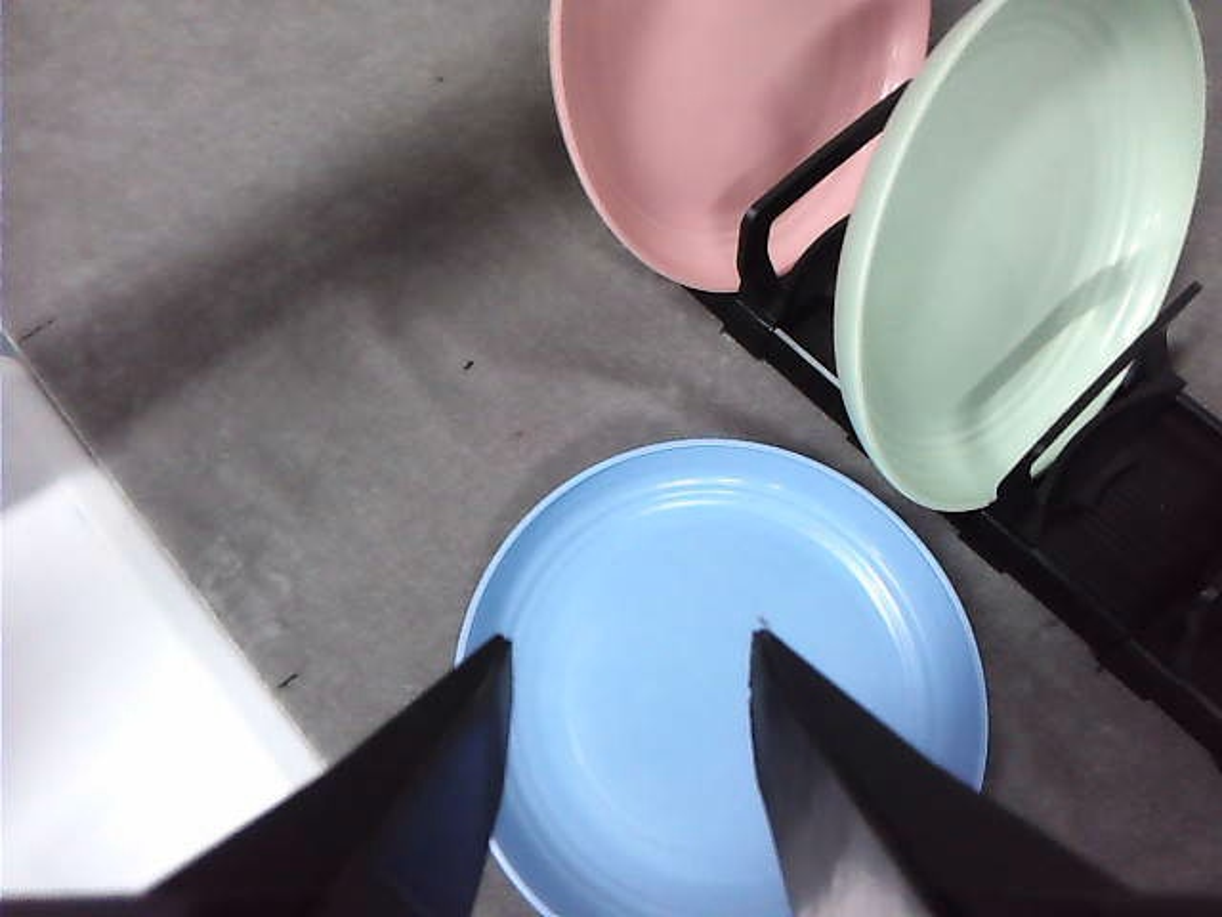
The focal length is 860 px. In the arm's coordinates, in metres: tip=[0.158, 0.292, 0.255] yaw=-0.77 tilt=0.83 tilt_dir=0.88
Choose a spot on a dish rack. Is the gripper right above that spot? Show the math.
Dish rack: pixel (1110, 535)
Going straight down, the gripper lands at: (674, 800)
Gap right in the picture: about 0.183 m
Gap up in the picture: about 0.103 m
Picture right, in the arm's axes = (cos(yaw), sin(yaw)) = (cos(-0.77), sin(-0.77)) = (0.718, -0.696)
Picture up, in the arm's axes = (-sin(yaw), cos(yaw)) = (0.696, 0.718)
Move = gap right * picture right + gap up * picture up = 0.183 * (0.718, -0.696) + 0.103 * (0.696, 0.718) = (0.203, -0.053) m
Goal = tip + move = (0.158, 0.292) + (0.203, -0.053) = (0.361, 0.239) m
Distance to move = sqrt(0.203^2 + (-0.053)^2) = 0.210 m
Lined up (within 0.02 m)? 0.210 >= 0.02, so no
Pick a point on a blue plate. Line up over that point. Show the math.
Blue plate: pixel (634, 583)
Going straight down, the gripper lands at: (674, 800)
Gap right in the picture: about -0.015 m
Gap up in the picture: about 0.083 m
Picture right, in the arm's axes = (cos(yaw), sin(yaw)) = (cos(-0.77), sin(-0.77)) = (0.718, -0.696)
Picture up, in the arm's axes = (-sin(yaw), cos(yaw)) = (0.696, 0.718)
Move = gap right * picture right + gap up * picture up = -0.015 * (0.718, -0.696) + 0.083 * (0.696, 0.718) = (0.047, 0.070) m
Goal = tip + move = (0.158, 0.292) + (0.047, 0.070) = (0.205, 0.362) m
Distance to move = sqrt(0.047^2 + 0.070^2) = 0.084 m
Lined up to begin with (within 0.02 m)? 0.084 >= 0.02, so no
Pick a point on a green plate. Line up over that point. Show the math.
Green plate: pixel (1020, 220)
Going straight down, the gripper lands at: (674, 800)
Gap right in the picture: about 0.140 m
Gap up in the picture: about 0.202 m
Picture right, in the arm's axes = (cos(yaw), sin(yaw)) = (cos(-0.77), sin(-0.77)) = (0.718, -0.696)
Picture up, in the arm's axes = (-sin(yaw), cos(yaw)) = (0.696, 0.718)
Move = gap right * picture right + gap up * picture up = 0.140 * (0.718, -0.696) + 0.202 * (0.696, 0.718) = (0.241, 0.048) m
Goal = tip + move = (0.158, 0.292) + (0.241, 0.048) = (0.399, 0.340) m
Distance to move = sqrt(0.241^2 + 0.048^2) = 0.246 m
Lined up to begin with (within 0.02 m)? 0.246 >= 0.02, so no
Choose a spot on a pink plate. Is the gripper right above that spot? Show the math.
Pink plate: pixel (690, 100)
Going straight down, the gripper lands at: (674, 800)
Gap right in the picture: about 0.014 m
Gap up in the picture: about 0.278 m
Picture right, in the arm's axes = (cos(yaw), sin(yaw)) = (cos(-0.77), sin(-0.77)) = (0.718, -0.696)
Picture up, in the arm's axes = (-sin(yaw), cos(yaw)) = (0.696, 0.718)
Move = gap right * picture right + gap up * picture up = 0.014 * (0.718, -0.696) + 0.278 * (0.696, 0.718) = (0.204, 0.190) m
Goal = tip + move = (0.158, 0.292) + (0.204, 0.190) = (0.362, 0.482) m
Distance to move = sqrt(0.204^2 + 0.190^2) = 0.279 m
Lined up (within 0.02 m)? 0.279 >= 0.02, so no
